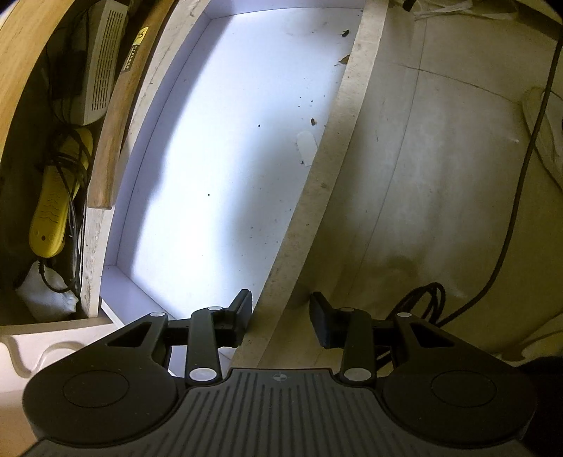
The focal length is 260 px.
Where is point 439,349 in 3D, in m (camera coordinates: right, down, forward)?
(0.049, 0.034, 0.064)

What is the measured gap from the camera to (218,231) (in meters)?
0.25

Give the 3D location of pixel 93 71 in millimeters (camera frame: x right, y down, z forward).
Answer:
(-199, -177, 183)

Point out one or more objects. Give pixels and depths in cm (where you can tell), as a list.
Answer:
- white router [100, 70]: 19.1 cm
- wooden-handled hammer [116, 123]: 18.5 cm
- cord [73, 212]
- white drawer [225, 168]: 25.4 cm

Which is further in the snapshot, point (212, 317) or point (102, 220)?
point (102, 220)

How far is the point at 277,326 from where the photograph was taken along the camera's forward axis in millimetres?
126

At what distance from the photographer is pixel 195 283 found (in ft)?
0.87

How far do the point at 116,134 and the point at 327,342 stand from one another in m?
0.23

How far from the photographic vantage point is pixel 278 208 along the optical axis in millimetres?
226

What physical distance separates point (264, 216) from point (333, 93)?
129mm

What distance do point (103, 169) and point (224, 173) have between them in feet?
0.39

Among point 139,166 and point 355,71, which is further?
point 139,166

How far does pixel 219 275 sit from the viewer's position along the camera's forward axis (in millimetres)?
251

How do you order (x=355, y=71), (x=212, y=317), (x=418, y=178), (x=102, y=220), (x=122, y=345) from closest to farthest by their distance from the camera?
(x=122, y=345), (x=212, y=317), (x=355, y=71), (x=102, y=220), (x=418, y=178)

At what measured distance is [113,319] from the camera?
0.753 ft

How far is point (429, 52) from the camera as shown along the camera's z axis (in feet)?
0.81

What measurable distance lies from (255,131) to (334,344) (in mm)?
209

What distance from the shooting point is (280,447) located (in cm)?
3.8
